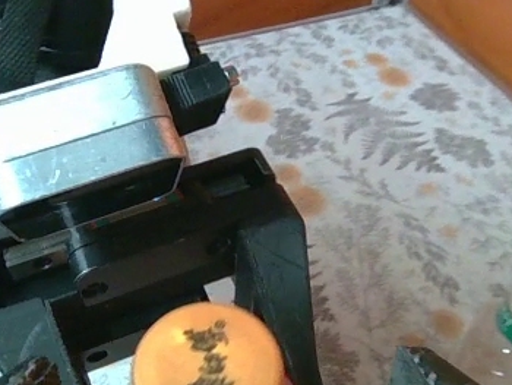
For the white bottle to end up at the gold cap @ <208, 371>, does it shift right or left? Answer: Left.
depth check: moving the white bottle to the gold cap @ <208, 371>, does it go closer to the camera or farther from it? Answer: Closer.
